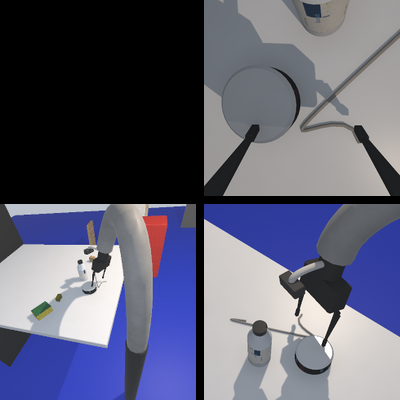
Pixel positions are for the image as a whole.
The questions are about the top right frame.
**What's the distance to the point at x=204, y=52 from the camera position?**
~21.1 cm

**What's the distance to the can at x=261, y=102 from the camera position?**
~16.8 cm

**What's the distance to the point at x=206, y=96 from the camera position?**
~21.6 cm

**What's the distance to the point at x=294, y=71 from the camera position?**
~19.4 cm

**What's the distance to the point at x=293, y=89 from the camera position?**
~16.6 cm

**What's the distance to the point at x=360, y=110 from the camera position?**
~18.7 cm

